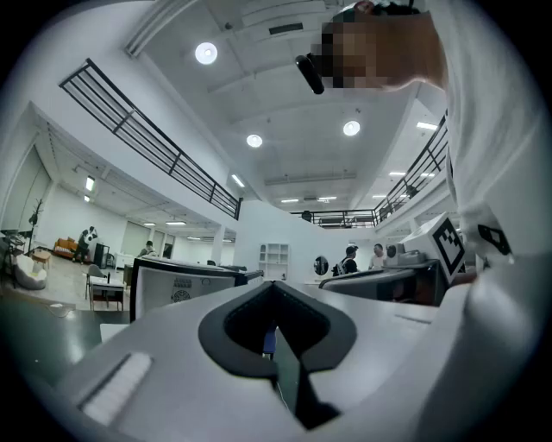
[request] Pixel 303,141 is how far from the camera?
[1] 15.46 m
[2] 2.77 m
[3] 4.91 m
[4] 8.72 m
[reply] [3] 4.91 m
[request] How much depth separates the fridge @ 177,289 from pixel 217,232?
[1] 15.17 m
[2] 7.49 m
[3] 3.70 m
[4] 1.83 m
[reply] [3] 3.70 m
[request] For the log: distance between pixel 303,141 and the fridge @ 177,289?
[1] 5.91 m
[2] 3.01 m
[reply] [1] 5.91 m
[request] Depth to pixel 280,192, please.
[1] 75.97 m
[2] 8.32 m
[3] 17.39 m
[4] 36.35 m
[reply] [2] 8.32 m
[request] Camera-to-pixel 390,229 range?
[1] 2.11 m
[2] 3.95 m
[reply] [2] 3.95 m
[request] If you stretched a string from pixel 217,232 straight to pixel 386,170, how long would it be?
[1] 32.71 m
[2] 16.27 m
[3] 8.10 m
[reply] [3] 8.10 m
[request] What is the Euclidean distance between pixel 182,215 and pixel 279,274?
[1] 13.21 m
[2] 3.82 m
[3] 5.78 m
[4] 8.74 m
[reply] [2] 3.82 m
